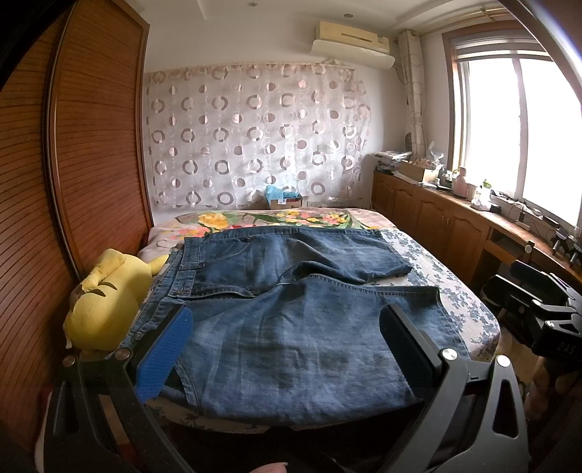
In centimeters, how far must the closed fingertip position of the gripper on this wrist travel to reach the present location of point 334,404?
16.2

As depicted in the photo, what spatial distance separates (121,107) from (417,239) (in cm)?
219.8

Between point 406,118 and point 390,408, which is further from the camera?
point 406,118

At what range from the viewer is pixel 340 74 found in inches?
66.02

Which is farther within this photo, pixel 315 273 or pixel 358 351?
pixel 315 273

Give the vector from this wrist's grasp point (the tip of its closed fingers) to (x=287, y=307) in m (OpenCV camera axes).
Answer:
(0.003, 0.054, 0.190)

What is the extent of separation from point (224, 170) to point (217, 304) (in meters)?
1.869

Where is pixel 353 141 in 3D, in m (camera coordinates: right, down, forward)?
(0.682, -1.040, 2.011)

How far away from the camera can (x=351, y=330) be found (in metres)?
0.298

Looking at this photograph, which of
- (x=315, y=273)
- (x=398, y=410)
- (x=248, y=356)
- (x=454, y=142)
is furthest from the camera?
(x=454, y=142)

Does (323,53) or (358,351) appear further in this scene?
(323,53)

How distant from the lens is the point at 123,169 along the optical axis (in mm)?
860

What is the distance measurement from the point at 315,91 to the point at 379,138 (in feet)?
2.709

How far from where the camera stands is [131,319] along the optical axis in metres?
0.481

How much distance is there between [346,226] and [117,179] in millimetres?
1300

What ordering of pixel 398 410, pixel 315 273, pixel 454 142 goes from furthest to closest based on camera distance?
pixel 454 142 > pixel 315 273 > pixel 398 410

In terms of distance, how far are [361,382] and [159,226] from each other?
4.115 ft

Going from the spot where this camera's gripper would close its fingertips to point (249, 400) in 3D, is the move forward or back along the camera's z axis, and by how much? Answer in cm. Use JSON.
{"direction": "forward", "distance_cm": 6.8}

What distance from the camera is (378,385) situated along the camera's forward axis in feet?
0.701

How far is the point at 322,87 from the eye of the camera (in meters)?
1.734

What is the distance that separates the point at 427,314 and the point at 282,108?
2031 millimetres

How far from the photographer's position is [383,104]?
1868 millimetres

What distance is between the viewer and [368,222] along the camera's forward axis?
55.80 inches

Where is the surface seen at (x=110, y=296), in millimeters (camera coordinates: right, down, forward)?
(-443, 127, 438)

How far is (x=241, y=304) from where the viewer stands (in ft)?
1.059

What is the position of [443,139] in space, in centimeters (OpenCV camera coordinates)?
(144.0, -97.6, 151.8)

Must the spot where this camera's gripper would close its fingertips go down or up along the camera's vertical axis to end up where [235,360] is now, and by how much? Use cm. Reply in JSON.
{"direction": "down", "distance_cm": 10.4}
